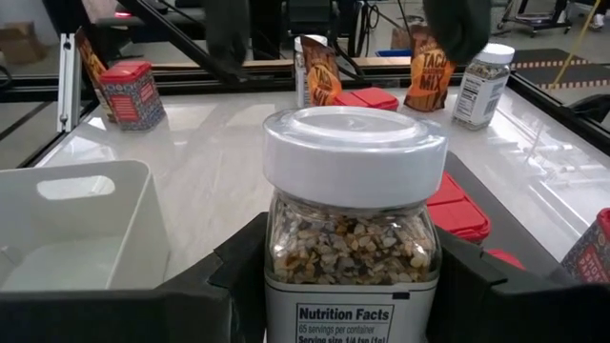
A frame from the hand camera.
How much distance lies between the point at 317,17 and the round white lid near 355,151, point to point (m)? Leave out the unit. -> 0.446
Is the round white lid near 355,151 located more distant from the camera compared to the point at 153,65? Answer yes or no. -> no
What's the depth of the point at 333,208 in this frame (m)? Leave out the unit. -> 0.070
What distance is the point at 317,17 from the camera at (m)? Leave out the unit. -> 0.450
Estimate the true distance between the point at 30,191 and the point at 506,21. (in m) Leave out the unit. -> 5.037
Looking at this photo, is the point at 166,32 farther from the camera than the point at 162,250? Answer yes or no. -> yes
